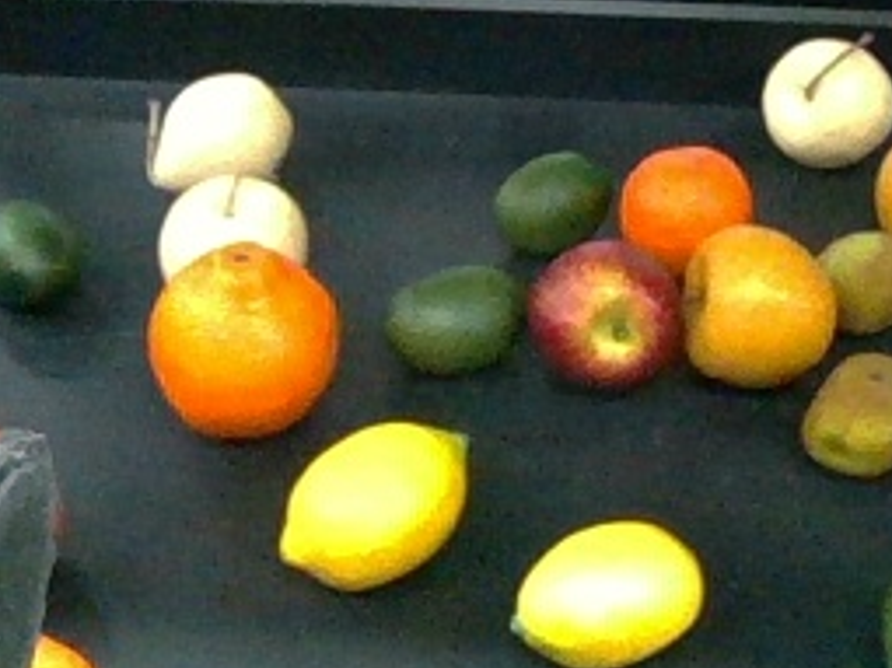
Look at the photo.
Question: Any idea how wide the lemon seen at column 376, row 505 is (centimetres)?
Answer: 7.4 cm

Question: Along the viewing direction, how far away is the lemon seen at column 376, row 505 (centimetres)?
Answer: 61.2 cm

